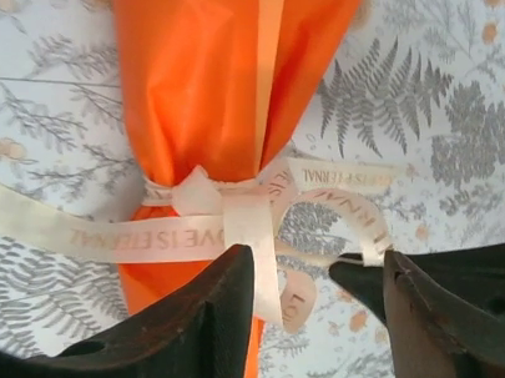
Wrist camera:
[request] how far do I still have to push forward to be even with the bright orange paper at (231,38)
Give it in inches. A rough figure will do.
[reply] Roughly 6 in ahead of the tips.
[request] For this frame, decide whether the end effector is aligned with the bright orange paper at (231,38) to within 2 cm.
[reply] no
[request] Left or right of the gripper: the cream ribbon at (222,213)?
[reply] Hmm, left.
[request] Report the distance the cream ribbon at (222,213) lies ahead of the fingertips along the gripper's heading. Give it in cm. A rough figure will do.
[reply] 7 cm from the fingertips.
